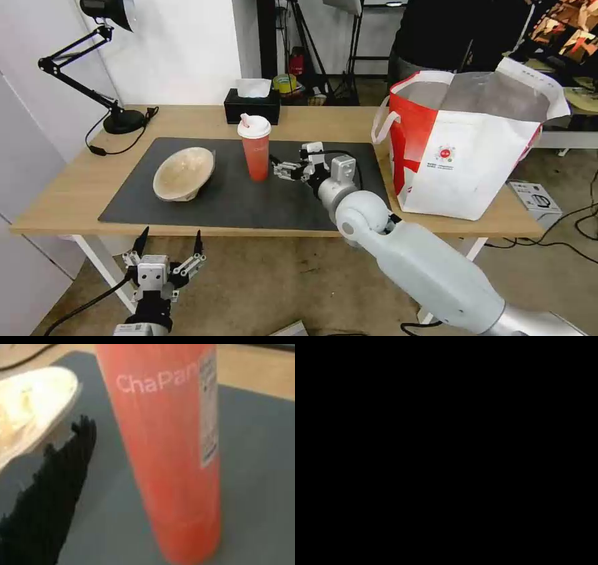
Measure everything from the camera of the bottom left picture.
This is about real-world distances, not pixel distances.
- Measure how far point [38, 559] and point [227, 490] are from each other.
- about 23.1 cm
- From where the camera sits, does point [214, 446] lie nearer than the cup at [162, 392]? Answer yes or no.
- no
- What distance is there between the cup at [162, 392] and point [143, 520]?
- about 14.4 cm
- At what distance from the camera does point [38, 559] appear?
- about 9.2 cm
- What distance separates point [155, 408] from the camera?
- about 18.7 cm
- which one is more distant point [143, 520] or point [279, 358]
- point [279, 358]
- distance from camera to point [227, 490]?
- about 29.9 cm
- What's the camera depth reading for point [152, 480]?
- about 21.9 cm
